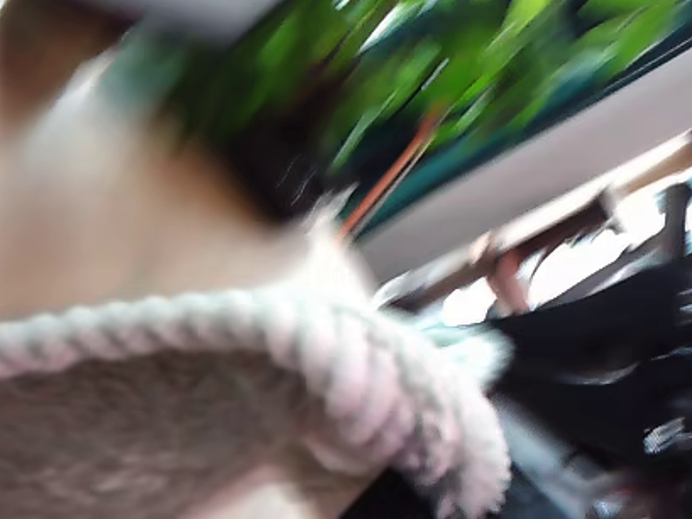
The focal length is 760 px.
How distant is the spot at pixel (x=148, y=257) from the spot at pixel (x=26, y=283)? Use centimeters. 12.0 centimeters.
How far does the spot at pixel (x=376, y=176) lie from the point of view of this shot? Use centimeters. 113.7 centimeters.
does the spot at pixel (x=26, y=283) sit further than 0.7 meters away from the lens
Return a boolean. False
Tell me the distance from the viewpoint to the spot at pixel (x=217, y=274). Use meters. 0.644 meters.
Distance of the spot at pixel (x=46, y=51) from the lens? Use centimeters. 53.2 centimeters.
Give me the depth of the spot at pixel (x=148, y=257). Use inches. 22.7 inches.
